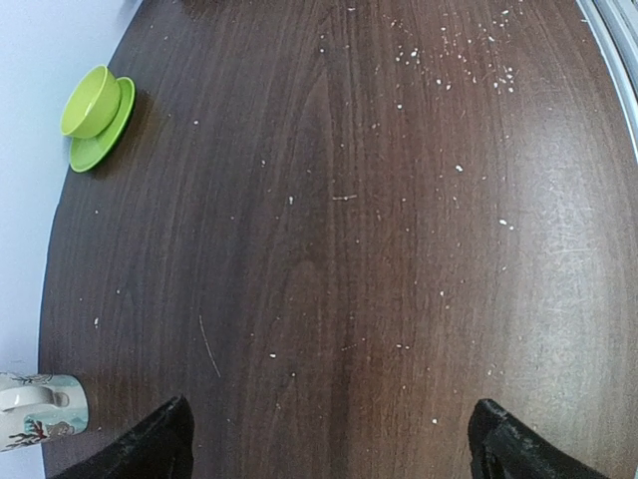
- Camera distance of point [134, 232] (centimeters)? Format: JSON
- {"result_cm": 32}
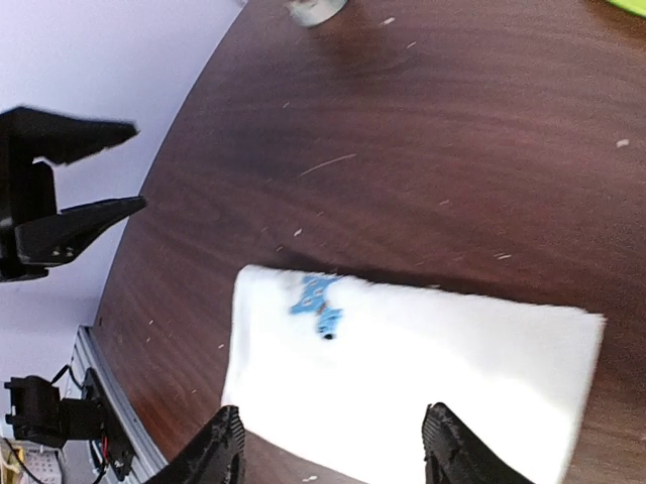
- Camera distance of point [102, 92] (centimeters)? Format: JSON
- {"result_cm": 44}
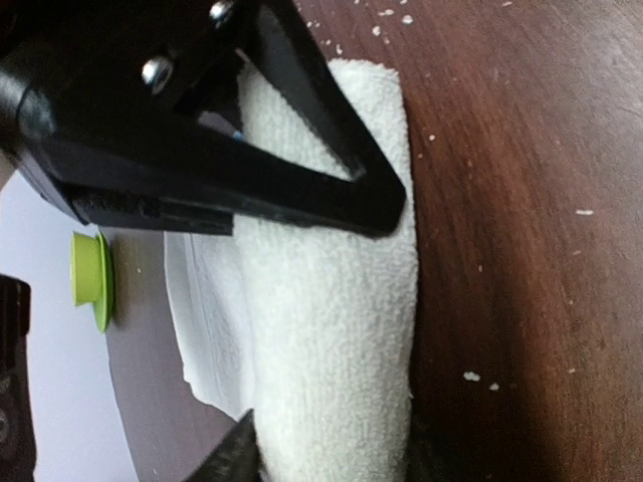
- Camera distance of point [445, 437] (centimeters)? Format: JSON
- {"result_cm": 9}
